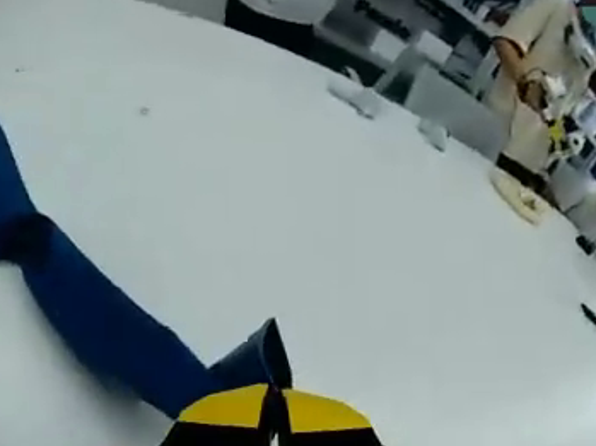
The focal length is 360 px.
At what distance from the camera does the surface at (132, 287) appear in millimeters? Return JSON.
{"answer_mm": 235}

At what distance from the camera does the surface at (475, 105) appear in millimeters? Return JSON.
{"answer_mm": 1078}

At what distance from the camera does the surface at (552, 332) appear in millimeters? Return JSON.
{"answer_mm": 491}

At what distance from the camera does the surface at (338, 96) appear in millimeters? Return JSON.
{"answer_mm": 773}

